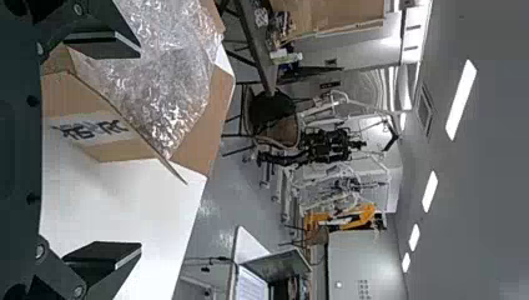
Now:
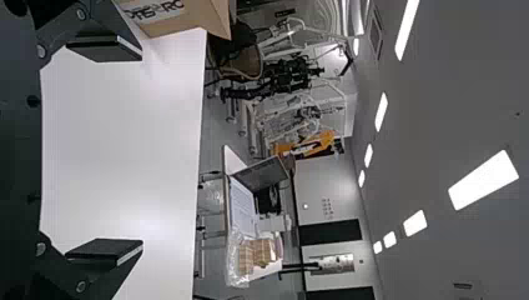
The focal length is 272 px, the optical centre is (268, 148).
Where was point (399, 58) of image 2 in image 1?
[451, 136]
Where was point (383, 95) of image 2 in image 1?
[432, 174]
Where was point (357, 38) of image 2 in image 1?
[404, 112]
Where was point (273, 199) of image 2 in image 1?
[292, 292]
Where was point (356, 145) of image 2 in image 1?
[400, 222]
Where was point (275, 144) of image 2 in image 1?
[309, 212]
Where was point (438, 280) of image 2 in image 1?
out of view
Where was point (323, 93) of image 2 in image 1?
[365, 164]
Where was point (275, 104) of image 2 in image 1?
[313, 170]
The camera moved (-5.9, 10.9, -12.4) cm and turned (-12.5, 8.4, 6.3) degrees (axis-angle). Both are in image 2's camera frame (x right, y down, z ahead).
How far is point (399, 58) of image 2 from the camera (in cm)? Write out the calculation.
Same point in image 1: (451, 136)
Lens distortion: small
Without the rotation = (451, 136) rotated by (12.5, -8.4, -6.3) degrees = (398, 61)
Parallax in y = 61 - 58 = 3 px, too small to triangulate
Depth by eye: about 394.9 cm
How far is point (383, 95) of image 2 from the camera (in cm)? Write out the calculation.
Same point in image 1: (432, 174)
Lens distortion: small
Without the rotation = (432, 174) rotated by (12.5, -8.4, -6.3) degrees = (381, 100)
Parallax in y = 100 - 95 = 5 px, too small to triangulate
Depth by eye: about 472.7 cm
